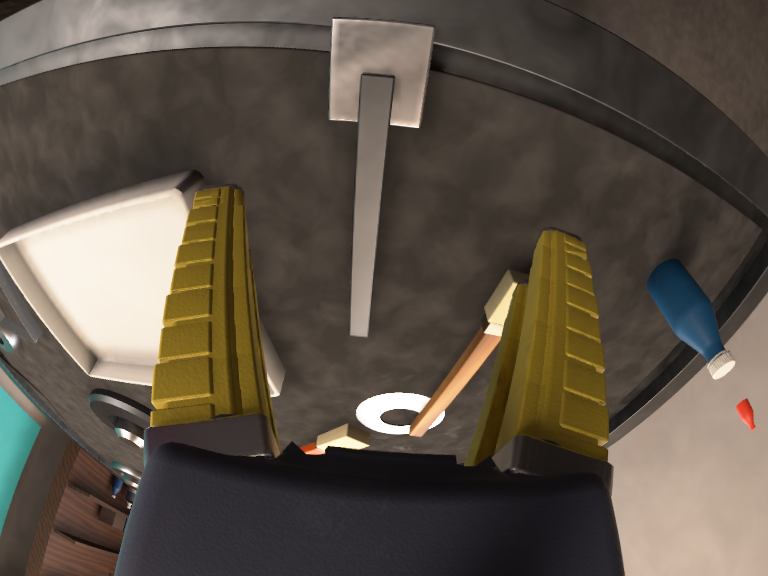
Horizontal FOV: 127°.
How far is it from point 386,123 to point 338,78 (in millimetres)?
49

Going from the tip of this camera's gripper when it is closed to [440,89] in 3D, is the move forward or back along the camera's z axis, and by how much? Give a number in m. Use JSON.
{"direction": "forward", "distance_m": 0.089}

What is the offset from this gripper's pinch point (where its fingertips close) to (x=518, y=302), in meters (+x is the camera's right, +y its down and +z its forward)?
(0.055, 0.025, -0.004)

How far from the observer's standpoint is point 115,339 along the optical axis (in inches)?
18.45

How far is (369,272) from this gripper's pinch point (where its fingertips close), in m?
0.197

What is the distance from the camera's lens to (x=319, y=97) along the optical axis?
242 millimetres

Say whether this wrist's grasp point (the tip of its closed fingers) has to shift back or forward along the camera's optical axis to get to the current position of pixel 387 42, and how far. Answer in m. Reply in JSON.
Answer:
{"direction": "forward", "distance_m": 0.047}

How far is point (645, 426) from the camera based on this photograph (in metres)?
1.728

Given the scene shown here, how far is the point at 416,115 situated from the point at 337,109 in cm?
5.8

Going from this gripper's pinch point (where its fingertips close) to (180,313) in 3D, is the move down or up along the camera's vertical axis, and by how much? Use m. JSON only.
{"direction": "down", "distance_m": 0.025}

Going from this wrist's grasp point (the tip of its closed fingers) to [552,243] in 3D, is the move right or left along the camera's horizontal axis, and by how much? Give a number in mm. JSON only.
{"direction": "right", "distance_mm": 63}

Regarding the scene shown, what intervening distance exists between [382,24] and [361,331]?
325 mm

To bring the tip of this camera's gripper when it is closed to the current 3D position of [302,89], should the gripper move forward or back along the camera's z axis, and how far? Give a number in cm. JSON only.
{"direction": "forward", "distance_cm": 9.1}

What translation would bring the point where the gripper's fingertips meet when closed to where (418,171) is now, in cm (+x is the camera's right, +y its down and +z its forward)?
(2.7, -8.0, 13.7)

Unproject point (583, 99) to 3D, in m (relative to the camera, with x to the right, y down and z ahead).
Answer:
(0.171, -0.162, 0.233)

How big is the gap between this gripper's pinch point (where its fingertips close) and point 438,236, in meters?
0.189

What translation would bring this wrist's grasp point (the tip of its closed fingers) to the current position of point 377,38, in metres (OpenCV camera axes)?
(-0.007, -0.149, 0.045)

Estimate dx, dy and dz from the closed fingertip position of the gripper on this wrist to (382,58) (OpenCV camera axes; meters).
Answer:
(-0.004, -0.138, 0.056)

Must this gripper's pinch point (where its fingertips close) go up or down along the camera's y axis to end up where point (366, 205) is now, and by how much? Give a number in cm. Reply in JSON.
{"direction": "up", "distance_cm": 5.1}

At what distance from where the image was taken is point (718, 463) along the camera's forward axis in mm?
1067
